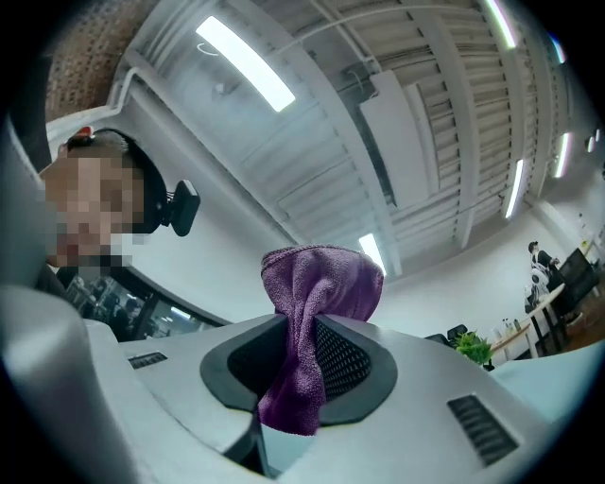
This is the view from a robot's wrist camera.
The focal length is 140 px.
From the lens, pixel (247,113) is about 61.4 inches away.
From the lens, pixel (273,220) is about 82.9 inches away.
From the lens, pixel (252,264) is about 98.5 inches away.
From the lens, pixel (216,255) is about 77.7 inches away.
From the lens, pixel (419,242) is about 117.5 inches away.
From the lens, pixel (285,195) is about 95.5 inches away.
